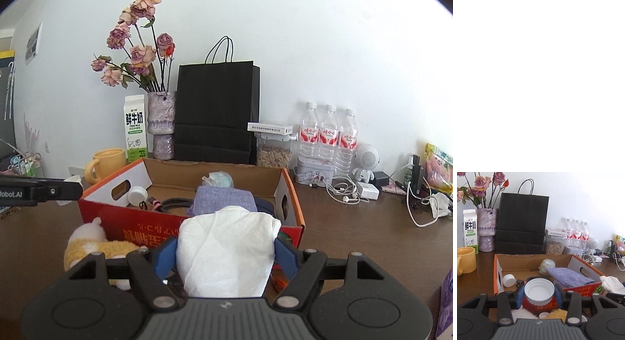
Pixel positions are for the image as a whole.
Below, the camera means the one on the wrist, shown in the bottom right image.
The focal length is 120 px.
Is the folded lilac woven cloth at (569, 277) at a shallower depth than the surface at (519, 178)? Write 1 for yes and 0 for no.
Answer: 1
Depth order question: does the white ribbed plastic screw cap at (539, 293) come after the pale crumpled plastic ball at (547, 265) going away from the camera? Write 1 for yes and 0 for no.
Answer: 0
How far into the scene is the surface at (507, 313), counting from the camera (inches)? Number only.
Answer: 2.5
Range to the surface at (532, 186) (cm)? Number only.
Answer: 58.1
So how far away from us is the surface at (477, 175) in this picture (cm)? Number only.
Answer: 51.3
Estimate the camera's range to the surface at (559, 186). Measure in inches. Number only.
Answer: 24.9
